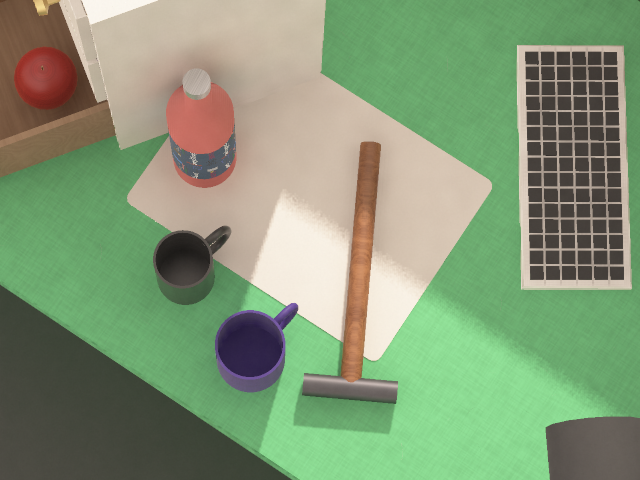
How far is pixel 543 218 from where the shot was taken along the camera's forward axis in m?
2.712

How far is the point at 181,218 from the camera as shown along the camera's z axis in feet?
8.914

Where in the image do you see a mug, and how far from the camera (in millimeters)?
(252, 348), 2679 millimeters

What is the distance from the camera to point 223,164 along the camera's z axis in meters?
2.657

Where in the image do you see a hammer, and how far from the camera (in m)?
[357, 298], 2.672 m

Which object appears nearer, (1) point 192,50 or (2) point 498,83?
(1) point 192,50

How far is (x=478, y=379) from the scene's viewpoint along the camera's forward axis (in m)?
2.680

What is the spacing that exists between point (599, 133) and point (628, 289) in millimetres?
191

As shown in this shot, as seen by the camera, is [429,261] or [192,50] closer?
[192,50]

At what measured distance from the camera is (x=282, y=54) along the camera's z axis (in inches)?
103.12

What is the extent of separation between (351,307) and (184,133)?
0.304 m

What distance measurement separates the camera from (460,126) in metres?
2.751

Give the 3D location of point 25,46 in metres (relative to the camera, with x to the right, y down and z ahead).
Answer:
(-0.355, -0.233, 2.750)

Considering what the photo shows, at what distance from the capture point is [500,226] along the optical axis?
272.3cm

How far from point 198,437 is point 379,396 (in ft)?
2.413

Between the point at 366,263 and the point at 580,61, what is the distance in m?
0.363

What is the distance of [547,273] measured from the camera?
8.837 feet

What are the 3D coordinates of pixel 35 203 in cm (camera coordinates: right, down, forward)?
(-33.9, -4.3, 271.9)
